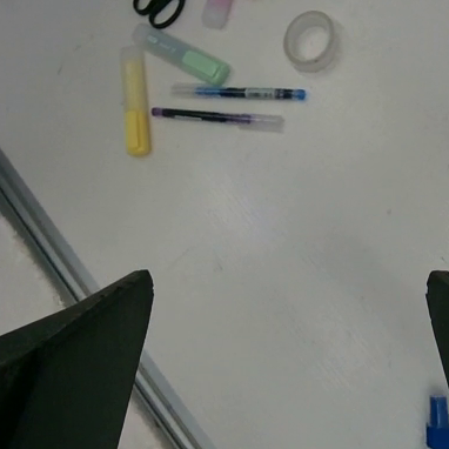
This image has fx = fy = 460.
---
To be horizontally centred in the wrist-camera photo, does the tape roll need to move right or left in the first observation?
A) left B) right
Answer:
A)
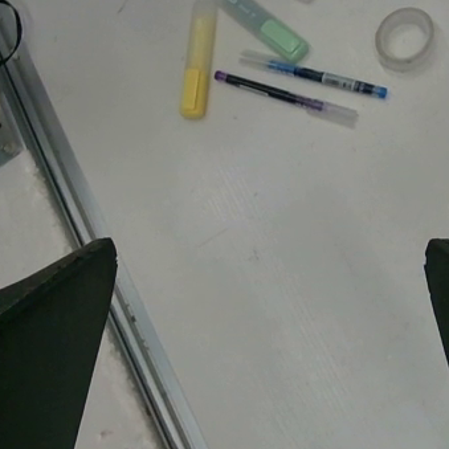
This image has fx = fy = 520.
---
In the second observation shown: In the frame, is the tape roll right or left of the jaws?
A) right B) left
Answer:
A)
